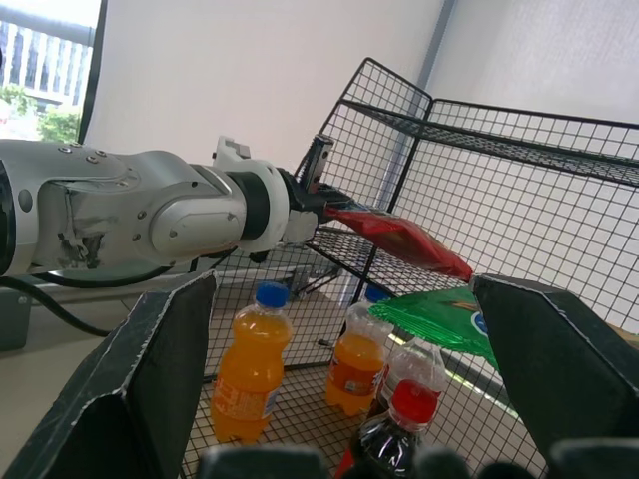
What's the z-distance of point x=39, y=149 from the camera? Around 18.3 centimeters
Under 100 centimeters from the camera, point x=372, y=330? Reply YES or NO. YES
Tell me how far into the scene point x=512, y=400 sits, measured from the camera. Around 8.6 centimeters
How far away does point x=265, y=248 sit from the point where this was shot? Around 27.9 centimeters
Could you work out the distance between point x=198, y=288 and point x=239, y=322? Around 26.1 centimeters
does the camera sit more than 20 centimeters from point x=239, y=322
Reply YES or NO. YES
